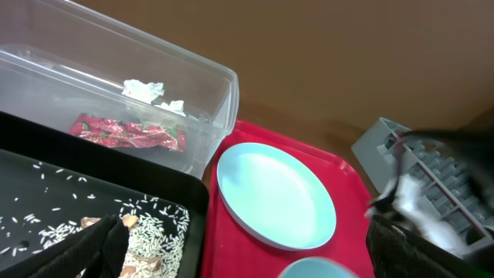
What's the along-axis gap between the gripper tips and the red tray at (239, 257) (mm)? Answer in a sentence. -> The along-axis distance from the fingertips to the red tray at (239, 257) works out to 115 mm.
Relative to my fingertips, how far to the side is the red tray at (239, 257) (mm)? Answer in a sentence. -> The lateral move that lines the hand up with the red tray at (239, 257) is 8 mm to the left.
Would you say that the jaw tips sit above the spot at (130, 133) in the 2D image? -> No.
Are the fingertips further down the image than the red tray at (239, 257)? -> No.
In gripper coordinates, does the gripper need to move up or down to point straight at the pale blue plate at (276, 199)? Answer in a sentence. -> For pointing at the pale blue plate at (276, 199), the required vertical shift in gripper coordinates is down.
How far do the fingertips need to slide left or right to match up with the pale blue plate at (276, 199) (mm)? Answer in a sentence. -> The left/right displacement of the pale blue plate at (276, 199) relative to the tool tip is 43 mm to the right.
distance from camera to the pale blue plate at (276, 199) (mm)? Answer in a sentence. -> The estimated depth of the pale blue plate at (276, 199) from the camera is 361 mm.
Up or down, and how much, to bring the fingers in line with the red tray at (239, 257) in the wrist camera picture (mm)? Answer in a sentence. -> Measured in the wrist cam image, the red tray at (239, 257)'s vertical distance from the end effector's aim line is 160 mm down.
